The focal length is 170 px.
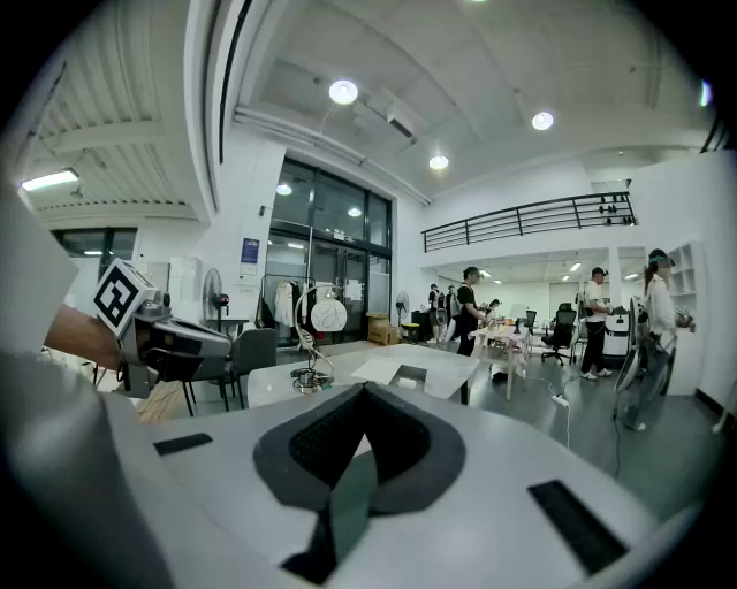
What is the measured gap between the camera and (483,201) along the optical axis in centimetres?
409.8

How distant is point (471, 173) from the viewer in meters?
4.096

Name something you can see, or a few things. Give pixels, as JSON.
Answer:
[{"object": "box", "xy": [405, 376]}]

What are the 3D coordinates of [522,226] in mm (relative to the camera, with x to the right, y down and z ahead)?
(3853, -1835, 3317)

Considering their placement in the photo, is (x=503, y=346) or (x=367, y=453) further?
(x=503, y=346)

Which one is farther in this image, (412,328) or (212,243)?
(412,328)

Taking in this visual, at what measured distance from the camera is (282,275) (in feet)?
10.441

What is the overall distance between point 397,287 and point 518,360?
12.081 feet

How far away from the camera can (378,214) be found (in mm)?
4862

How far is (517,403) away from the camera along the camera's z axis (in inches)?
54.05

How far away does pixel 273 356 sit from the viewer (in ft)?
4.689

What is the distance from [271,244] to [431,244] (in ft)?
15.571

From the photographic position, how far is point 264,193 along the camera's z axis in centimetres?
270.7

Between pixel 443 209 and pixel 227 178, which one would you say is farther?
pixel 443 209

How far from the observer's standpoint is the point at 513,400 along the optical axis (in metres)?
1.443

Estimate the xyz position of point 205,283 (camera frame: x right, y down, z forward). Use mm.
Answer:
(-2381, -234, 2010)

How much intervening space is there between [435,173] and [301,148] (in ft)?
13.042

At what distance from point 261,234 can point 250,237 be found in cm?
21.5
